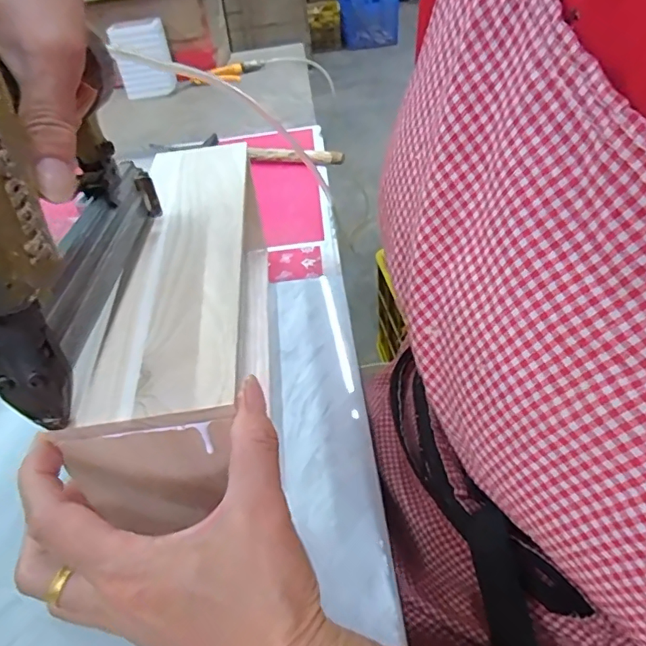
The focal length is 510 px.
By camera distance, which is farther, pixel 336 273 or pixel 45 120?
pixel 336 273

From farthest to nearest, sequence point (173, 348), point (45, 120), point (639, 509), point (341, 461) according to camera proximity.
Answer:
1. point (341, 461)
2. point (173, 348)
3. point (45, 120)
4. point (639, 509)

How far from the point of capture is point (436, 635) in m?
0.30

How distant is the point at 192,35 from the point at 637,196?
1375mm

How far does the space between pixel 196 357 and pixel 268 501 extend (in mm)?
82

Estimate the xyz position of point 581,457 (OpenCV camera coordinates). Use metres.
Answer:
(0.071, 0.037, 0.140)

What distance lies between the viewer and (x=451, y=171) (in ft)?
0.60

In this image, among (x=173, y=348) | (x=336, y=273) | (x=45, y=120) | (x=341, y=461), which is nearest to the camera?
(x=45, y=120)

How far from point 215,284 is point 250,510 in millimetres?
138

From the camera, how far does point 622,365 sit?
13.1 cm

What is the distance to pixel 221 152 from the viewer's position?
1.567 ft

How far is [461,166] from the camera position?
0.593 feet

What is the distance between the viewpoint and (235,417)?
23.3 centimetres

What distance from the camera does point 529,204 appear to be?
0.15m

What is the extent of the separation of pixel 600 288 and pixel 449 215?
0.06 m

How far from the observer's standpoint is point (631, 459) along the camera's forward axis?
12.8cm

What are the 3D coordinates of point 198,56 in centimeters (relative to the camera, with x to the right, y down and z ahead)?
(-31.2, -67.0, 127.5)

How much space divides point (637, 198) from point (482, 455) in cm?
9.5

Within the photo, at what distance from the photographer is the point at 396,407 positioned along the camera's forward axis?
37.9 centimetres

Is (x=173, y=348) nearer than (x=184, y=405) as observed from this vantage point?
No

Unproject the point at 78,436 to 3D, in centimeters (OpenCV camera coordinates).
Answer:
(-11.1, 5.2, 23.1)

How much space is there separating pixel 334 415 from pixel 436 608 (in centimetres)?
14.0
